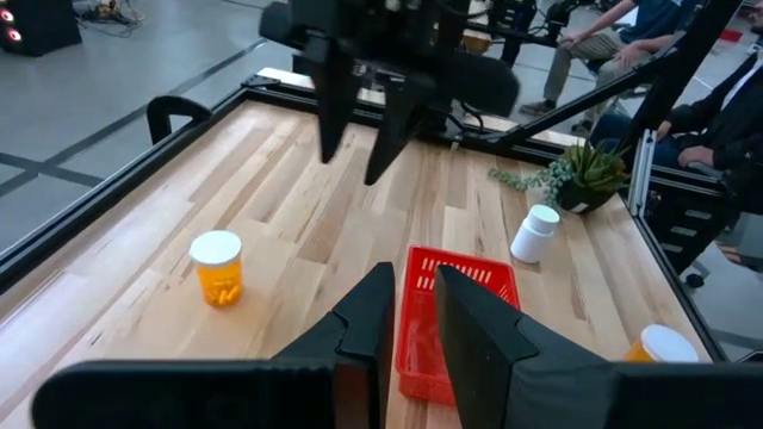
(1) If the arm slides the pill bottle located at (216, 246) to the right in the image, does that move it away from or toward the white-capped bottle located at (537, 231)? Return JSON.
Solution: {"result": "toward"}
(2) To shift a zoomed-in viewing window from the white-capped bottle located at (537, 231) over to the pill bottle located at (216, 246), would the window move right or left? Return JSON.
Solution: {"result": "left"}
